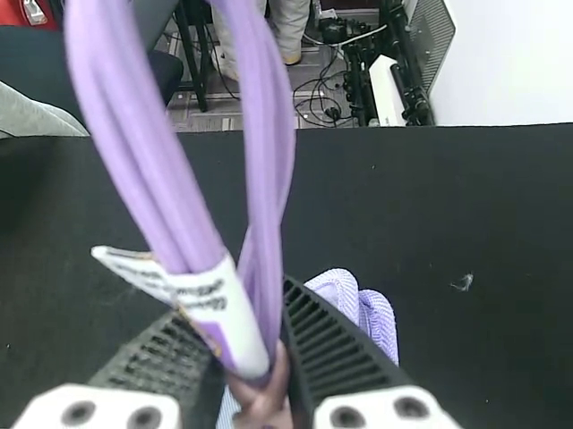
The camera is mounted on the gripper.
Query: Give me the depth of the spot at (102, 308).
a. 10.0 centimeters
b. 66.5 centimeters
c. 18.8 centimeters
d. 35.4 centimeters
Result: d. 35.4 centimeters
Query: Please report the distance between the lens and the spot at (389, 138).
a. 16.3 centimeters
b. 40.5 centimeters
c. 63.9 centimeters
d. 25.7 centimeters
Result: b. 40.5 centimeters
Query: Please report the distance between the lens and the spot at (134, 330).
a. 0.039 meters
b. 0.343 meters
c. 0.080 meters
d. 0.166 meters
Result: b. 0.343 meters
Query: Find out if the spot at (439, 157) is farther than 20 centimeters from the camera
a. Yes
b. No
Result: a. Yes
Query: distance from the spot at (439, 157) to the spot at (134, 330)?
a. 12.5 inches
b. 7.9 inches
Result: a. 12.5 inches
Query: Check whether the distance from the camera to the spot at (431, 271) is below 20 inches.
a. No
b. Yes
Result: b. Yes
